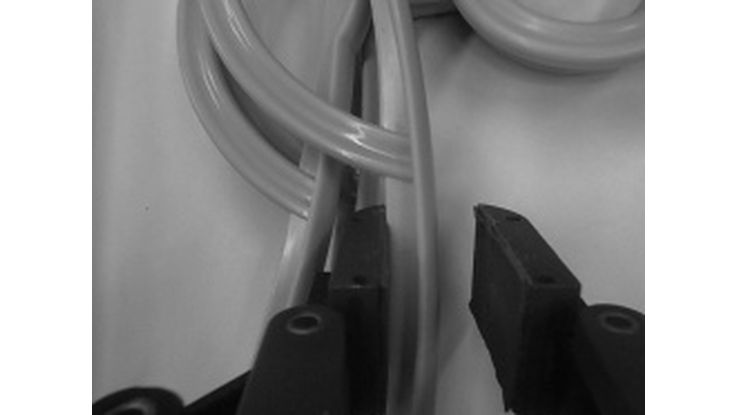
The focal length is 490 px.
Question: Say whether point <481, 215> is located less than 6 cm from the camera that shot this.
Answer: no

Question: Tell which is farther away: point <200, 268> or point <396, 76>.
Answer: point <200, 268>

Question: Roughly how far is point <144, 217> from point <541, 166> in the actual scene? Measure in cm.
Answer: 11.3 cm

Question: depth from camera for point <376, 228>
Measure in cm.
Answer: 8.8 cm

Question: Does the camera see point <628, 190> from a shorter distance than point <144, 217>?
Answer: yes

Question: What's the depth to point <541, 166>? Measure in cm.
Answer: 12.6 cm

